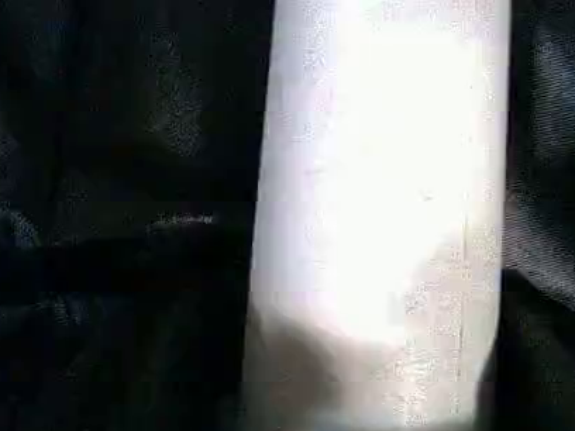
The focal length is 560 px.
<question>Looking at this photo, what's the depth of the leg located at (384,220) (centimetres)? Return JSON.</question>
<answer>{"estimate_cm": 8}</answer>
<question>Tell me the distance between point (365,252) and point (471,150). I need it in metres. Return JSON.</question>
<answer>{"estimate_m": 0.02}</answer>
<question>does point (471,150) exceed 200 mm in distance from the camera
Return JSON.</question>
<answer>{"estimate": false}</answer>
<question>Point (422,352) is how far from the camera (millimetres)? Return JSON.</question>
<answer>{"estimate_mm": 75}</answer>
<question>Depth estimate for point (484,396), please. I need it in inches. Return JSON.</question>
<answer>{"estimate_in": 3}</answer>
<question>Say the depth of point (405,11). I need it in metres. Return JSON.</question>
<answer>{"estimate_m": 0.08}</answer>
